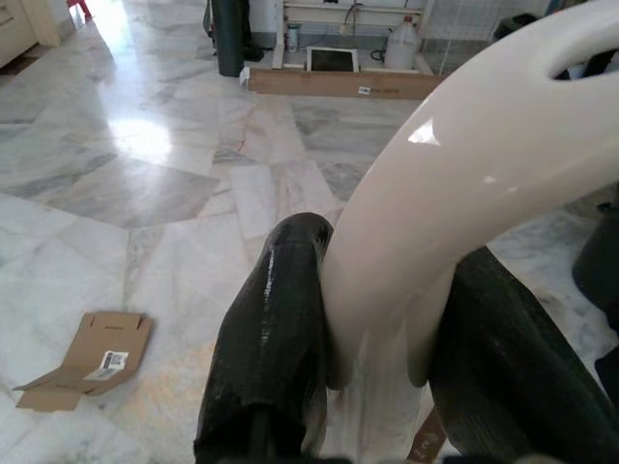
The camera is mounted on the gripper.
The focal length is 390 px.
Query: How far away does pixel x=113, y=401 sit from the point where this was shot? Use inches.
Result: about 30.1 inches
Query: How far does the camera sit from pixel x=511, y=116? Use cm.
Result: about 8.2 centimeters
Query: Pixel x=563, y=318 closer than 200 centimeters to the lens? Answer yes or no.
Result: yes
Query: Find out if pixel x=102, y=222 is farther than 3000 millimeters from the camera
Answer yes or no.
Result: no
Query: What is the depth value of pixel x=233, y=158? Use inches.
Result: about 54.2 inches
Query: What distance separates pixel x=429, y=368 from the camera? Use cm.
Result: about 7.7 centimeters
